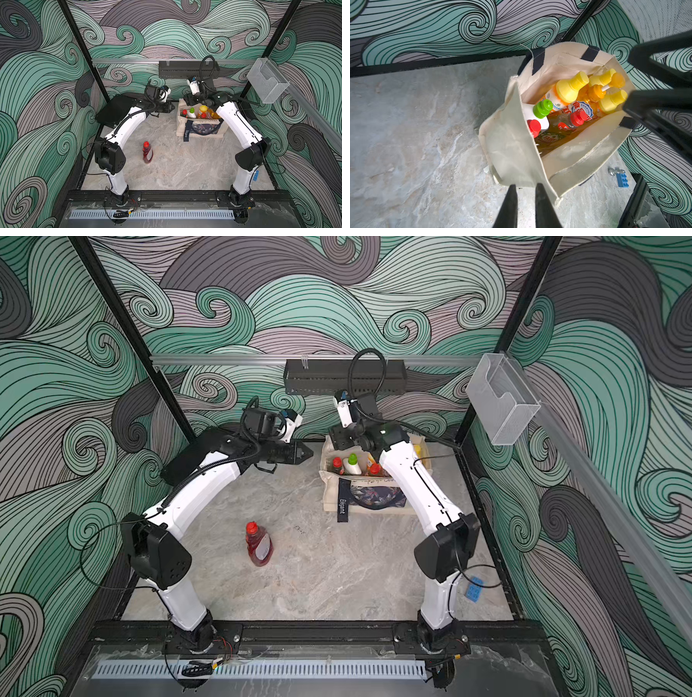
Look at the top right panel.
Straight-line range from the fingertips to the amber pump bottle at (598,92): 27.9 cm.
